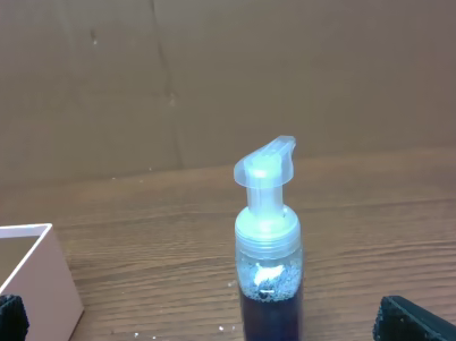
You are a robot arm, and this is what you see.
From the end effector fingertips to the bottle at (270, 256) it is 13.6 cm.
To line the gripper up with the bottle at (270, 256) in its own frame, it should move 4.5 cm to the right and 6.2 cm down.
